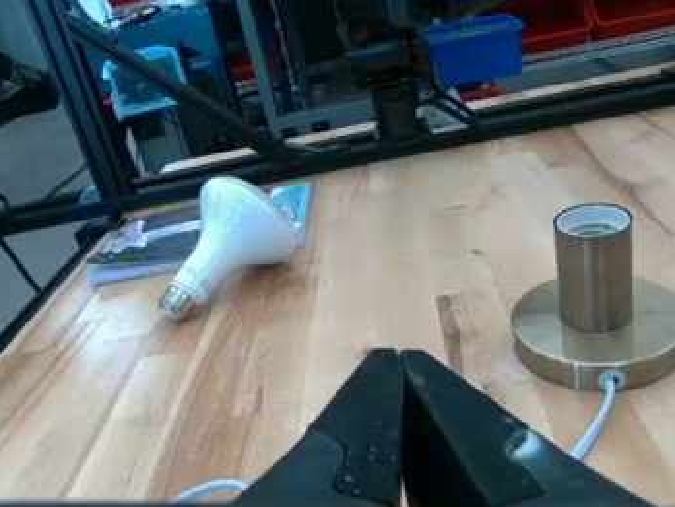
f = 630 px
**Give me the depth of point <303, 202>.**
0.63 m, roughly.

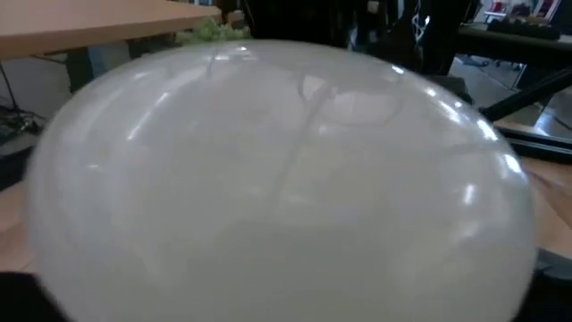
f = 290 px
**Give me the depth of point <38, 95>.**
2.37 m, roughly.

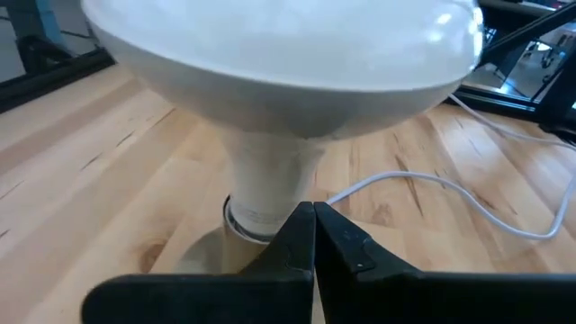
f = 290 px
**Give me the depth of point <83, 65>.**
0.39 m, roughly.

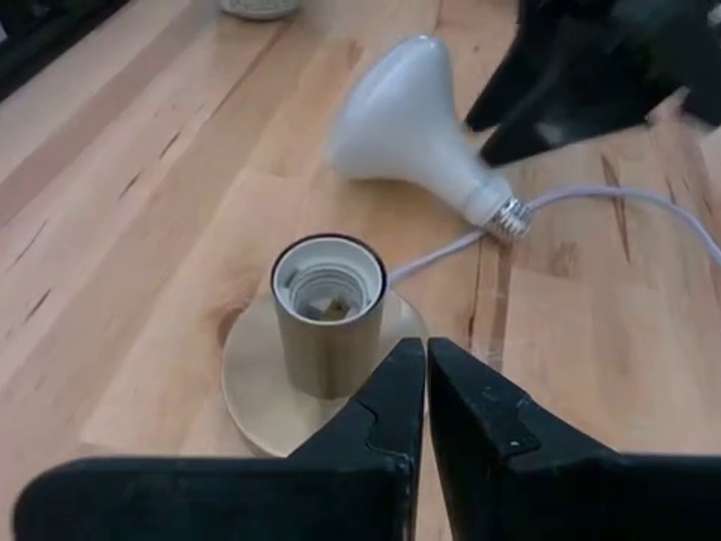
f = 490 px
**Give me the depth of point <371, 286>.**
0.19 m, roughly.

